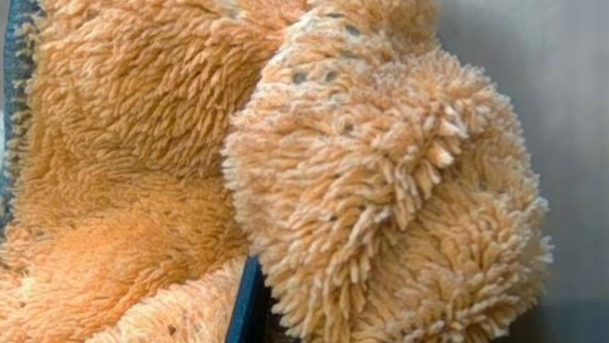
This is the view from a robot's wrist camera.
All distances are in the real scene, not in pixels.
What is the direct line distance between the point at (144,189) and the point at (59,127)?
~0.7 inches
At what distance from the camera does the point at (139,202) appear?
~4.9 inches
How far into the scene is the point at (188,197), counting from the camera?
~4.9 inches
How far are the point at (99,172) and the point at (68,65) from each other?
~0.8 inches
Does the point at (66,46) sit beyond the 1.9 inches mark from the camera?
Yes
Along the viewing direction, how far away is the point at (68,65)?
~4.6 inches
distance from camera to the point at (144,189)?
~4.9 inches
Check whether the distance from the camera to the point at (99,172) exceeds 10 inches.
No
